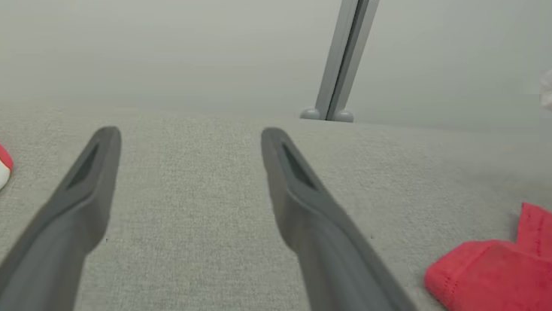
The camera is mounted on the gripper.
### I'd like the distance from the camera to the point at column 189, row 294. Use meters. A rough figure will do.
0.23

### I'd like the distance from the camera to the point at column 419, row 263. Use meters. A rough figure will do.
0.29

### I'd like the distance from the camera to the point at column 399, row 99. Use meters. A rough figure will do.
0.80

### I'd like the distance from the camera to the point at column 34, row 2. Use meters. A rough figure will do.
0.57

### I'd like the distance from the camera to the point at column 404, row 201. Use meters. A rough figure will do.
0.35

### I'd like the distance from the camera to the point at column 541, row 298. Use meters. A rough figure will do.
0.24

